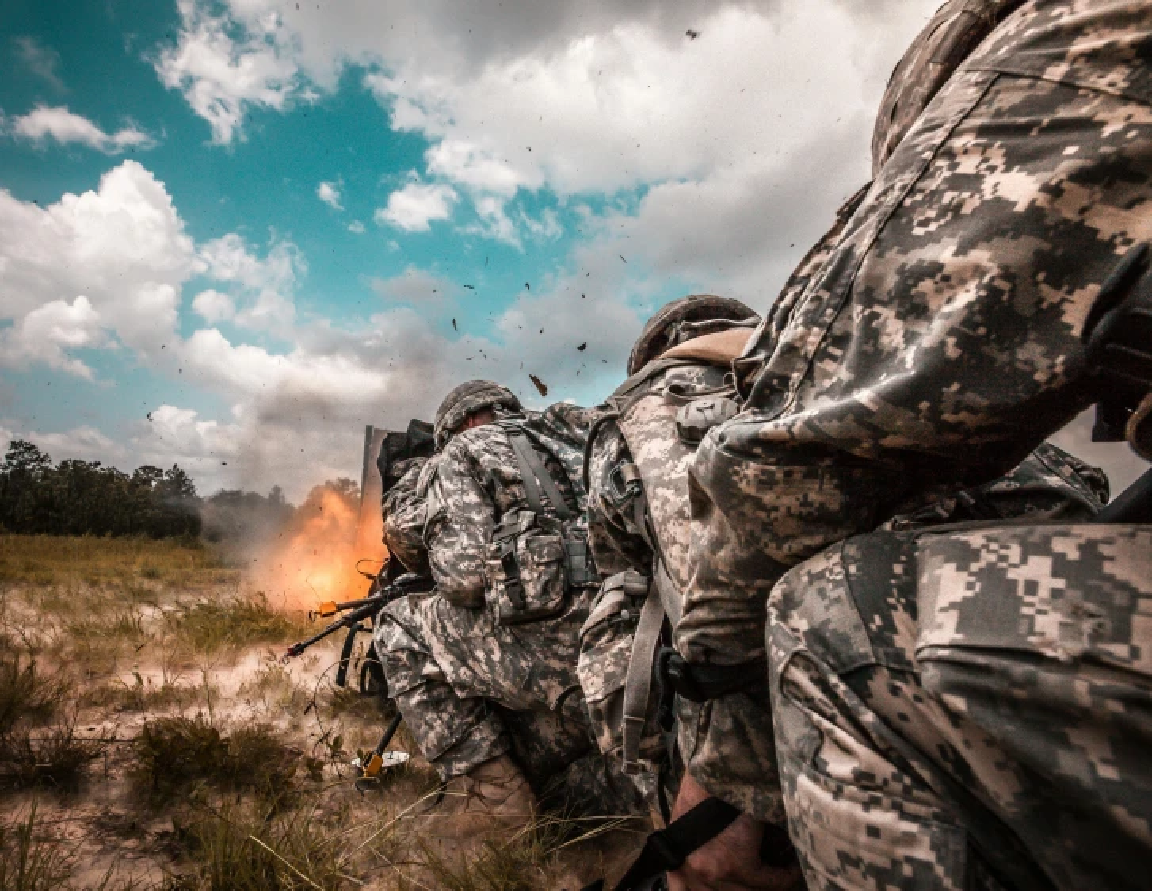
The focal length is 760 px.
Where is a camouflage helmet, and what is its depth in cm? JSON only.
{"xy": [675, 317], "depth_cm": 167.5}
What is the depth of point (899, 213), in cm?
80.5
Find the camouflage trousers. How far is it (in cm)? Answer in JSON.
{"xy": [496, 699], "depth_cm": 197.9}
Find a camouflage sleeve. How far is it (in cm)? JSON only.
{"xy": [458, 528], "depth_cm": 203.5}
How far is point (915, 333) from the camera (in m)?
0.79
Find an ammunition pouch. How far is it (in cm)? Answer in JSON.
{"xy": [526, 569], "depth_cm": 186.8}
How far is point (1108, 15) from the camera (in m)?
0.73
